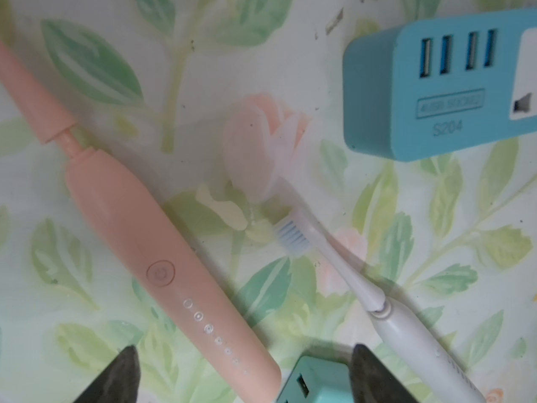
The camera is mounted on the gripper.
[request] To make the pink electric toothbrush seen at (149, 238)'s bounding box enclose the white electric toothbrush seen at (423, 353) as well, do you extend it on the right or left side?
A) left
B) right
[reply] B
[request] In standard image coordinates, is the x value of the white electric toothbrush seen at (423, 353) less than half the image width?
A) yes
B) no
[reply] B
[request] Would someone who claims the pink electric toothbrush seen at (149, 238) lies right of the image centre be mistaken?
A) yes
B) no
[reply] A
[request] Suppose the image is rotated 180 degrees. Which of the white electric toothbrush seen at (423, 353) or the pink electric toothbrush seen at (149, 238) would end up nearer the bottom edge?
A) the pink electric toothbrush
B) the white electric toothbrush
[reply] A
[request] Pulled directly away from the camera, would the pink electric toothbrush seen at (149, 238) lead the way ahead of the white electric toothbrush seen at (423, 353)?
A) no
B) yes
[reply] A
